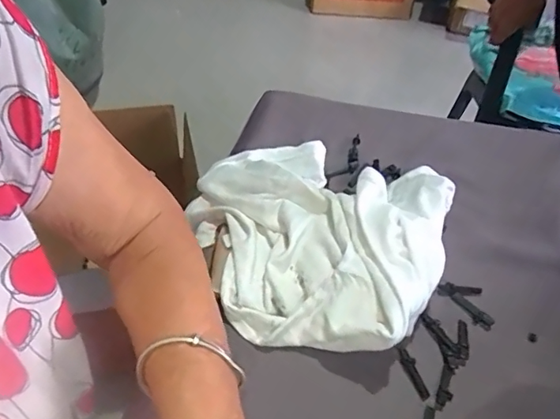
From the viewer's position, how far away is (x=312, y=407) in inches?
12.67

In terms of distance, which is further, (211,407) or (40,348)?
(40,348)

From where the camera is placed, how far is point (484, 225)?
449mm

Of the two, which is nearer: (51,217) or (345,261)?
(51,217)

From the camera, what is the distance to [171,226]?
0.32m

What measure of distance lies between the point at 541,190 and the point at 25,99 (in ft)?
1.45

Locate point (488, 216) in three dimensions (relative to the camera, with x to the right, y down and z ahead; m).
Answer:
(0.190, 0.007, 0.458)

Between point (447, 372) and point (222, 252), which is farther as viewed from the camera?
point (222, 252)

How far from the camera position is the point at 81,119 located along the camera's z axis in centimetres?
28.8

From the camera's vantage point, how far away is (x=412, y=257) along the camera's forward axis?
0.35 metres

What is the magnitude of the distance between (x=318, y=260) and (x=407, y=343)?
3.41 inches

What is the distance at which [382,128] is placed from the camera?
1.828ft

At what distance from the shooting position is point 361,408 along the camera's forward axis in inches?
12.72

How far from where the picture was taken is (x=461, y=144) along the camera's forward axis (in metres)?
0.52

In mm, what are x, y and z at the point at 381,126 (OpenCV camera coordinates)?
(112, -91, 559)

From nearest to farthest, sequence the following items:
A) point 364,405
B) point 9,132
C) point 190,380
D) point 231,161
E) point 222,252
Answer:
point 9,132, point 190,380, point 364,405, point 222,252, point 231,161

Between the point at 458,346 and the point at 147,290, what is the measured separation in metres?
0.22

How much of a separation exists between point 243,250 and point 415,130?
0.27 metres

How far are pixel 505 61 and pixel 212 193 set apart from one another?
0.73 m

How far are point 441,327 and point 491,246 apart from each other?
0.337 ft

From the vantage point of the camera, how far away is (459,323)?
0.37 metres

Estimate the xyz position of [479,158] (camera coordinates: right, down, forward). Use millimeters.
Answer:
(204, -51, 515)

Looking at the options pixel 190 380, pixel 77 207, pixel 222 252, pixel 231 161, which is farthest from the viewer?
pixel 231 161
